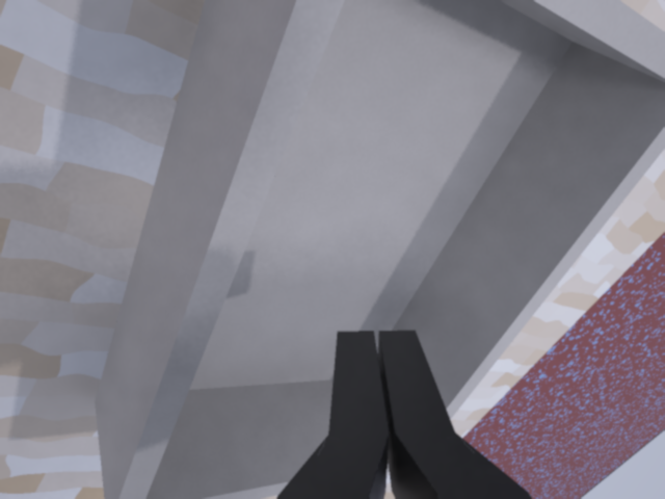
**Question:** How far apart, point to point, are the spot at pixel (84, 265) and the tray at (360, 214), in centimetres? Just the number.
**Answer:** 7.0

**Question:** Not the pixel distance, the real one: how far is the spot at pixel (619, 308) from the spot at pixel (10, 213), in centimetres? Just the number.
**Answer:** 26.9

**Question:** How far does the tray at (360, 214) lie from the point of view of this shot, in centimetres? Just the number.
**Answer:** 14.0

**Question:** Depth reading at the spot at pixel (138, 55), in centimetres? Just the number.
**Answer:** 9.5

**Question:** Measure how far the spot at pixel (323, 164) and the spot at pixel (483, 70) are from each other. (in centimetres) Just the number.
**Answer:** 4.7

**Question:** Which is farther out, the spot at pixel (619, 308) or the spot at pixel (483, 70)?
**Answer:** spot at pixel (619, 308)

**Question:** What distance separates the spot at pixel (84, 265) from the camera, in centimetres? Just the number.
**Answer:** 11.8

